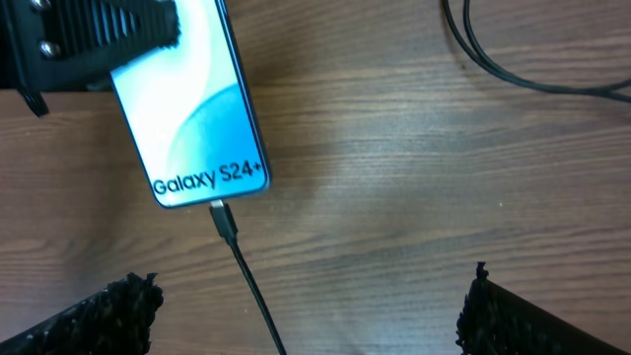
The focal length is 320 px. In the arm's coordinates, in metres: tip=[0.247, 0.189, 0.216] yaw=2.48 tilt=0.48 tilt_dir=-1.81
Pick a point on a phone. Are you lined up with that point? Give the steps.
Phone: pixel (180, 87)
Spot straight below the gripper: (361, 212)
Error right in the picture ~ -0.081 m
Error up in the picture ~ 0.080 m
Picture right, in the arm's axes = (cos(yaw), sin(yaw)) = (cos(2.48), sin(2.48)) = (-0.789, 0.614)
Picture up, in the arm's axes = (-sin(yaw), cos(yaw)) = (-0.614, -0.789)
Move = error right * picture right + error up * picture up = -0.081 * (-0.789, 0.614) + 0.080 * (-0.614, -0.789) = (0.015, -0.113) m
Goal = tip + move = (0.247, 0.189) + (0.015, -0.113) = (0.262, 0.076) m
Distance to move = sqrt(0.015**2 + (-0.113)**2) = 0.114 m
Lined up (within 0.02 m)? 0.114 >= 0.02, so no
